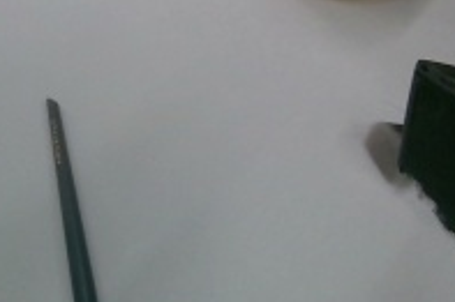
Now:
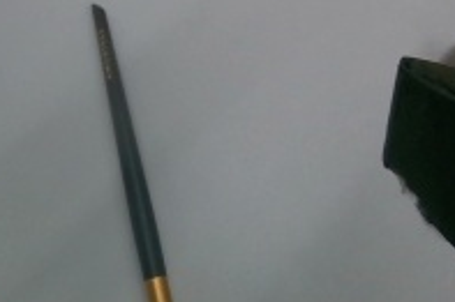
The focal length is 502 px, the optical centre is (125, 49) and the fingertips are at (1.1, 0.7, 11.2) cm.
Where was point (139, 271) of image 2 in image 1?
out of view
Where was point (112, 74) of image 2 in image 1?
[61, 160]
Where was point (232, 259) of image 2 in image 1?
out of view
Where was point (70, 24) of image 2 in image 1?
[26, 117]
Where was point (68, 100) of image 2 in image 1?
[20, 187]
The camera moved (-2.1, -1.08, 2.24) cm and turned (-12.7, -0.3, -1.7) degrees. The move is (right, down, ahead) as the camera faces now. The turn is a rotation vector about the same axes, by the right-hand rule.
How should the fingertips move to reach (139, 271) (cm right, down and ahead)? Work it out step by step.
In image 1: out of view, so can't triangulate
Depth by eye ≈ 16.2 cm
Right of the camera = (x - centre x) · depth / focal length = (139 - 125) · 16.2 / 502 = 0.5 cm
Down from the camera = (y - centre y) · depth / focal length = (271 - 49) · 16.2 / 502 = 7.2 cm
From the fingertips = (right, down, depth) - fingertips = (0.5, 7.2, 16.2) - (1.1, 0.7, 11.2) = (-0.6, 6.5, 5.0) cm
Between the fingers? no
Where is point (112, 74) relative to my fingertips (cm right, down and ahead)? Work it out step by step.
In image 1: (61, 160)
Lens distortion: small
Without the rotation = (61, 160) rotated by (12.7, 0.3, 1.7) degrees = (64, 45)
Disparity in x = 64 - 112 = -48 px
Pixels from centre = 64 - 125 = -61 px
Depth = (focal length · move right - pixels from centre · move ahead) / disparity = (502 · (-2.1) - (-61) · 2.24) / (-48) = (-1054.2 - (-136.64)) / (-48) = -917.56 / (-48) = 19.1 cm
Right of the camera = (x - centre x) · depth / focal length = (112 - 125) · 19.1 / 502 = -0.5 cm
Down from the camera = (y - centre y) · depth / focal length = (74 - 49) · 19.1 / 502 = 1.0 cm
From the fingertips = (right, down, depth) - fingertips = (-0.5, 1.0, 19.1) - (1.1, 0.7, 11.2) = (-1.6, 0.3, 7.9) cm
Between the fingers? no
